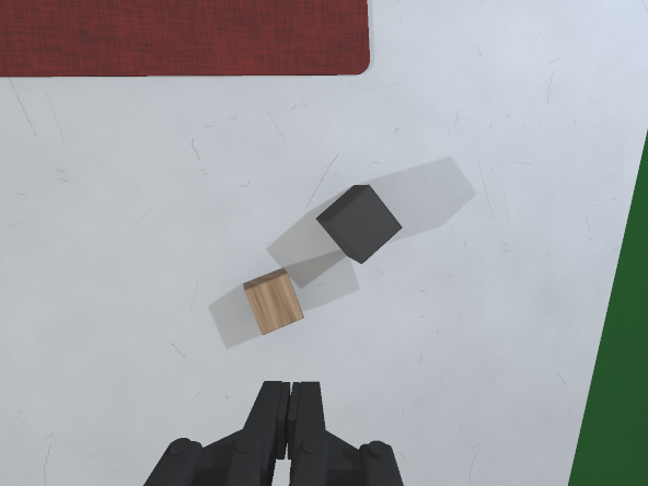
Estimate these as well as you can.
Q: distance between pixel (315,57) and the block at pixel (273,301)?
About 0.171 metres
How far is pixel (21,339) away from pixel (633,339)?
About 1.476 metres
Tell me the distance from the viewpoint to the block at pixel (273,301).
About 0.280 metres
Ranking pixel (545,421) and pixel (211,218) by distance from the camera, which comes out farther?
Pixel (545,421)
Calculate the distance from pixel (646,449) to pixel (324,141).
About 1.575 metres
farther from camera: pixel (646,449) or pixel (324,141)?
Pixel (646,449)
